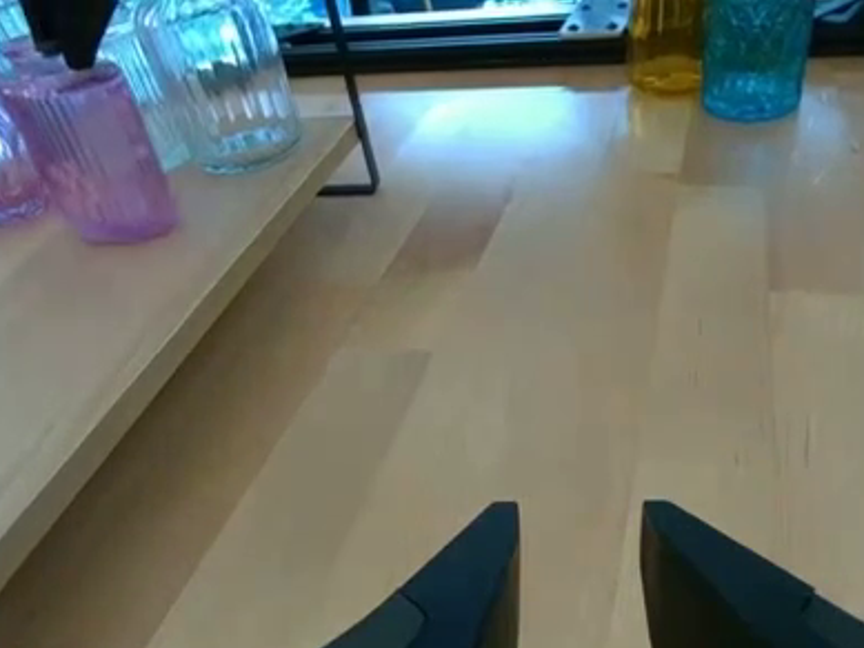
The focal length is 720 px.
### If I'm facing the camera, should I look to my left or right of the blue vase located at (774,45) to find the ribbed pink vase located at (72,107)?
Right

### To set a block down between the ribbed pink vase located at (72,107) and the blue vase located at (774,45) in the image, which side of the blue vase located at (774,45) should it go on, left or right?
Left

